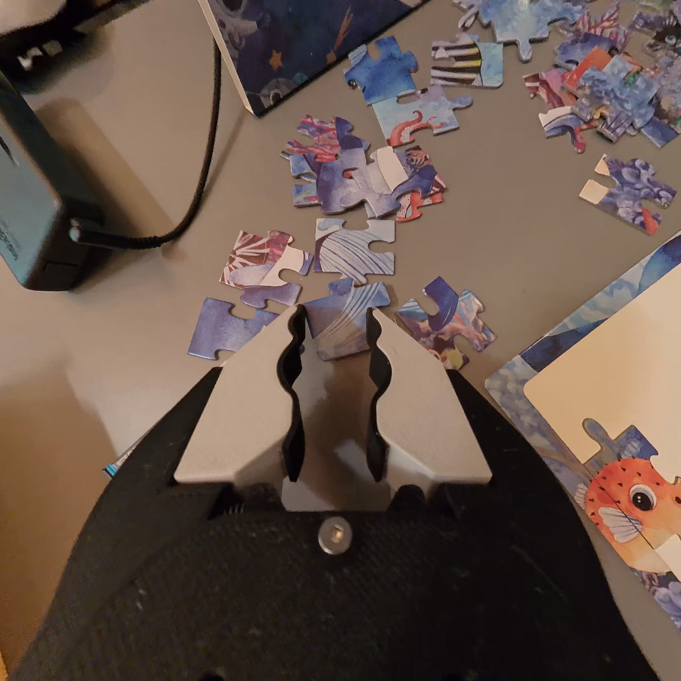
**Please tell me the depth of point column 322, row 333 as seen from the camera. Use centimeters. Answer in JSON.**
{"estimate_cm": 15.4}

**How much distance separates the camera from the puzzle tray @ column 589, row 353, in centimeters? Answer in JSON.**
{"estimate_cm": 15.5}

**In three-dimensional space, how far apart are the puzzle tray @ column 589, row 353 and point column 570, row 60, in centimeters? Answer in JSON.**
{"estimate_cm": 19.0}

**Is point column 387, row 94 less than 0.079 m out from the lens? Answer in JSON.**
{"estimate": false}

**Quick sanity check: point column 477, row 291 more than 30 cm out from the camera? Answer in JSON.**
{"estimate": false}

